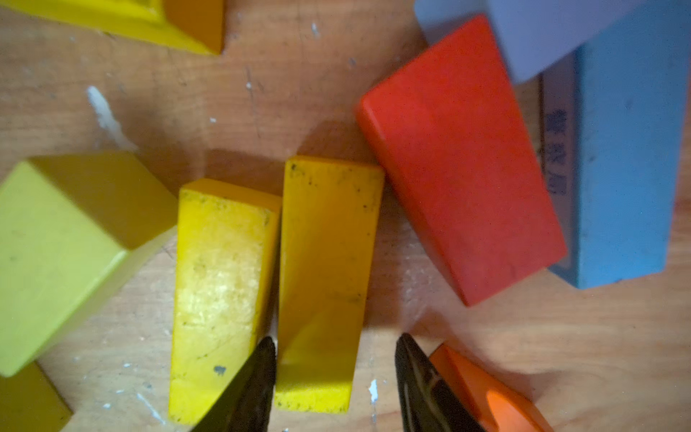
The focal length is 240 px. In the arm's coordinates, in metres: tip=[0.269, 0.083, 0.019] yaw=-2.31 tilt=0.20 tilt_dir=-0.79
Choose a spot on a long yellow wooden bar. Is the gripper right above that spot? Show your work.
Long yellow wooden bar: pixel (324, 261)
Spot straight below the gripper: (340, 349)
Error right in the image ≈ -0.005 m
Error up in the image ≈ 0.038 m
Image right, in the arm's axes = (cos(yaw), sin(yaw)) = (cos(-2.31), sin(-2.31)) = (-0.674, -0.739)
Image up, in the arm's axes = (-sin(yaw), cos(yaw)) = (0.739, -0.674)
Move = error right · image right + error up · image up = -0.005 · (-0.674, -0.739) + 0.038 · (0.739, -0.674) = (0.031, -0.022) m
Goal = tip + move = (0.269, 0.083) + (0.031, -0.022) = (0.300, 0.061) m
Length of the move = √(0.031² + (-0.022)²) = 0.038 m
Lined up (within 0.02 m)? 0.038 ≥ 0.02, so no
